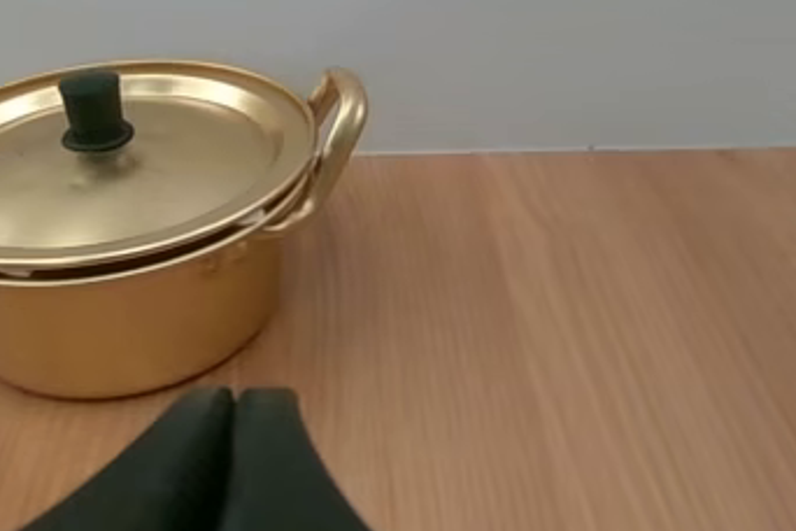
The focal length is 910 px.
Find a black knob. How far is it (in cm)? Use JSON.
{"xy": [91, 94], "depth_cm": 33.6}
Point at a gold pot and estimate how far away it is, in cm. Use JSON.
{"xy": [96, 231], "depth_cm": 30.4}
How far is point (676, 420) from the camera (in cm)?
31.9
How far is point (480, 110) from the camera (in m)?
0.489
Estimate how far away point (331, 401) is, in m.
0.334
